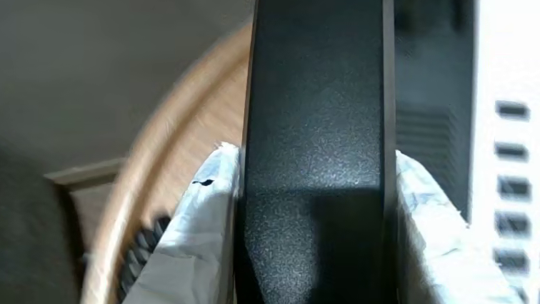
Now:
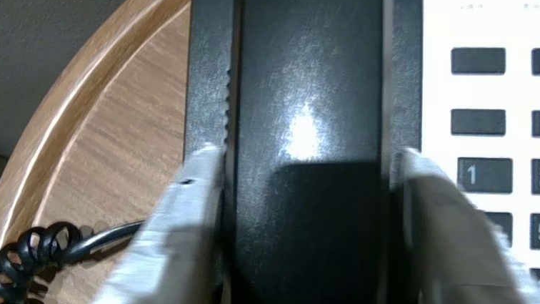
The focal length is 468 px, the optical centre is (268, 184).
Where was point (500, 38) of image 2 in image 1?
[525, 95]
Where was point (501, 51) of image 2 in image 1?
[525, 105]
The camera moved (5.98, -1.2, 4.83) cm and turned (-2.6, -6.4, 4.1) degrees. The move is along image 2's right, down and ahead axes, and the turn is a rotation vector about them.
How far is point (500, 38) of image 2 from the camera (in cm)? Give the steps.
Same point in image 1: (525, 95)
Lens distortion: small
Without the rotation = (525, 95) rotated by (2.6, 6.4, -4.1) degrees = (593, 44)
Disparity in x = 593 - 500 = 93 px
Pixels from centre = 593 - 268 = 325 px
Depth = (focal length * move right - pixels from centre * move ahead) / disparity = (468 * 5.98 - 325 * 4.83) / 93 = (2798.64 - 1569.75) / 93 = 1228.89 / 93 = 13.2 cm
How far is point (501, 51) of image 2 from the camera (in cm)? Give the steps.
Same point in image 1: (525, 105)
Lens distortion: small
Without the rotation = (525, 105) rotated by (2.6, 6.4, -4.1) degrees = (593, 55)
Disparity in x = 593 - 501 = 92 px
Pixels from centre = 593 - 268 = 325 px
Depth = (focal length * move right - pixels from centre * move ahead) / disparity = (468 * 5.98 - 325 * 4.83) / 92 = (2798.64 - 1569.75) / 92 = 1228.89 / 92 = 13.4 cm
